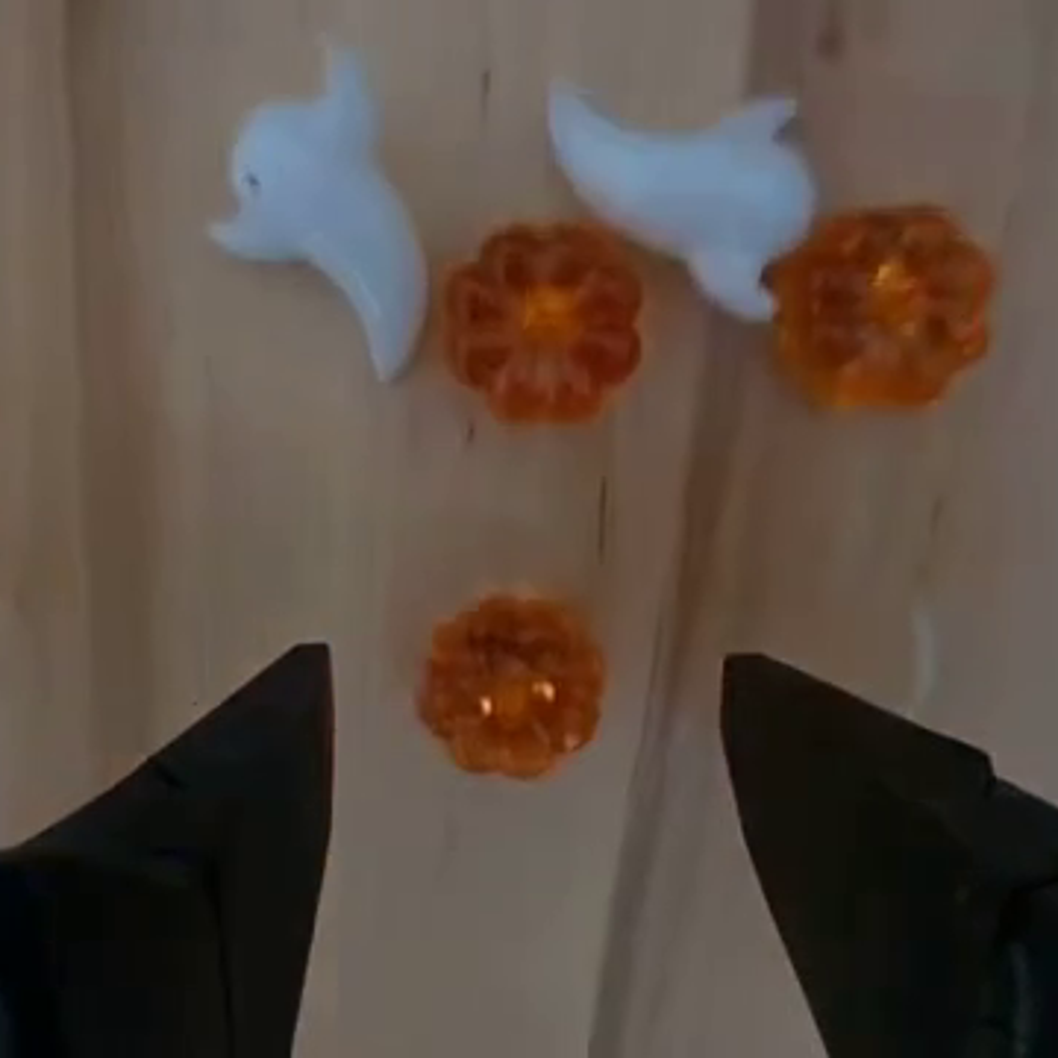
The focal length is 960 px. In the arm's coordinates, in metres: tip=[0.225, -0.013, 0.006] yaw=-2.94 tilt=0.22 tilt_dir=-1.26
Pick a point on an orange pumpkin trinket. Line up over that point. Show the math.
Orange pumpkin trinket: at (515, 659)
Going straight down, the gripper lands at: (568, 679)
Error right in the picture ≈ -0.007 m
Error up in the picture ≈ 0.002 m
Picture right, in the arm's axes = (cos(yaw), sin(yaw)) = (cos(-2.94), sin(-2.94)) = (-0.980, -0.200)
Picture up, in the arm's axes = (-sin(yaw), cos(yaw)) = (0.200, -0.980)
Move = error right · picture right + error up · picture up = -0.007 · (-0.980, -0.200) + 0.002 · (0.200, -0.980) = (0.007, -0.001) m
Goal = tip + move = (0.225, -0.013) + (0.007, -0.001) = (0.232, -0.014) m
Length of the move = √(0.007² + (-0.001)²) = 0.007 m
Lined up already (within 0.02 m)? 0.007 < 0.02, so yes
